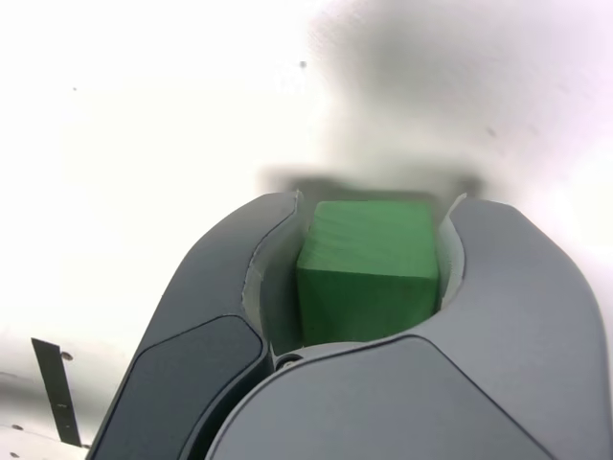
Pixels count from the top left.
- From this vantage point, how far off is point column 561, row 272? Reply in plain English.
- The camera is separated from point column 561, row 272 by 0.072 m.
- how far is point column 264, row 106 from point column 566, row 33 in real life
Reply in plain English.
- A string stretched from point column 566, row 33 to point column 264, row 106 would measure 0.102 m.
- Roughly how far is point column 584, row 169 from point column 561, row 272 in the actual scene? Reply in plain English.
- Measured point to point, point column 584, row 169 and point column 561, row 272 are 0.090 m apart.
- In terms of distance from the camera, does point column 170, row 341 exceed point column 589, row 210?
- no
